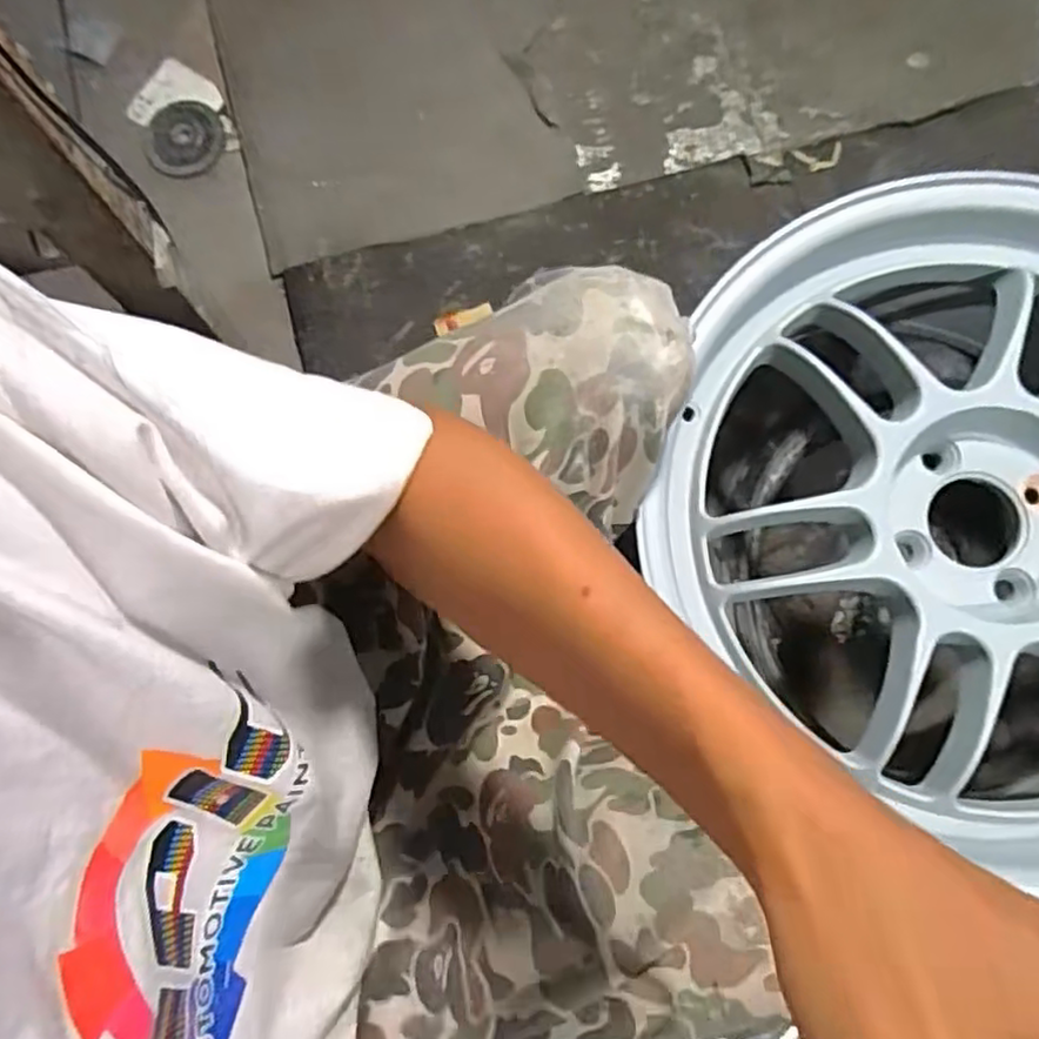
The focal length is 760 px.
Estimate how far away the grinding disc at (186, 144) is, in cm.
94.6
